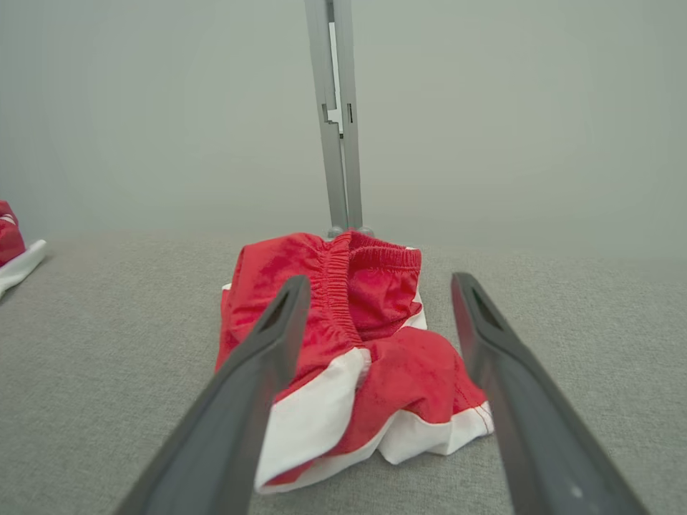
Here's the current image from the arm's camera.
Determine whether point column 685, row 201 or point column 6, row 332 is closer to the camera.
point column 6, row 332

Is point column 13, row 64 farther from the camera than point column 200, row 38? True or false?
True.

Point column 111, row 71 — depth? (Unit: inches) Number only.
29.8

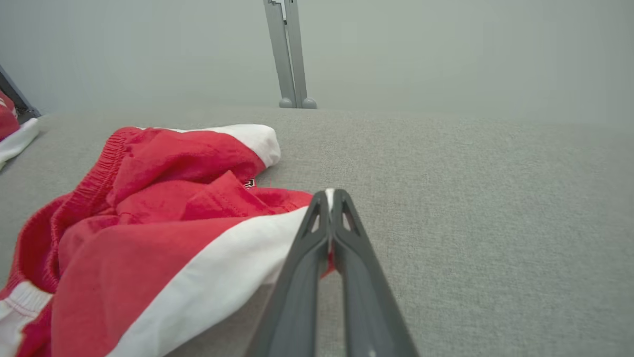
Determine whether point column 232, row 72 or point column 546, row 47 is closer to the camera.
point column 546, row 47

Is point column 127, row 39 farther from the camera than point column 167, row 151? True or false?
True.

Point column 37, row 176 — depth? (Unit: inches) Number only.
12.0

